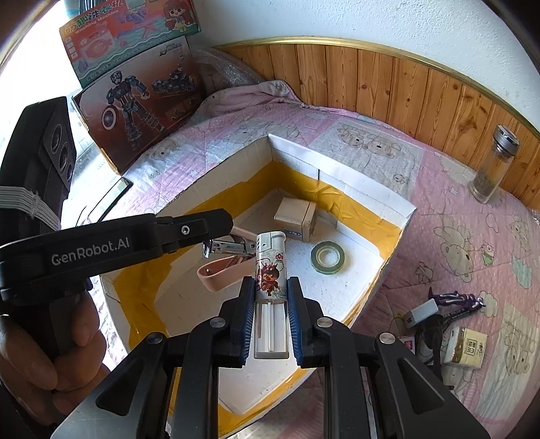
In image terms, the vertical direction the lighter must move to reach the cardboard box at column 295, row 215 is up.
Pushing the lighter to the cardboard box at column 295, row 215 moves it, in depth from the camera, farther
